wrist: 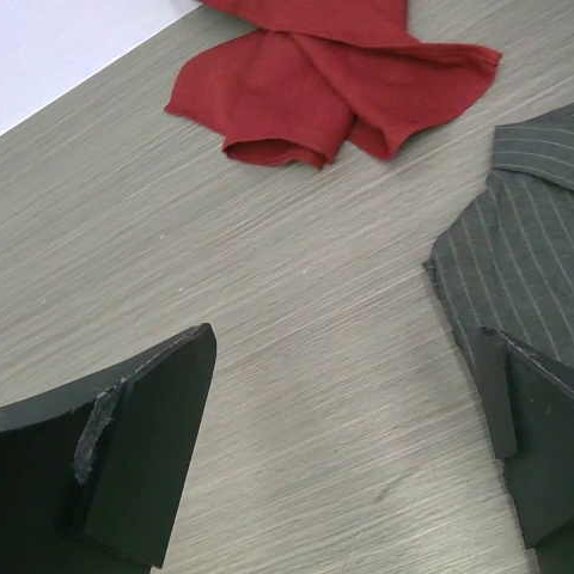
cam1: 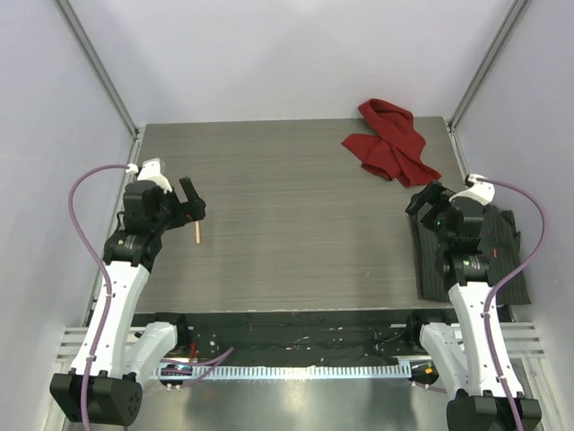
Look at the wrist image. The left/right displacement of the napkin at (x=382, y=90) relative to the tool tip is 0.026 m to the right.
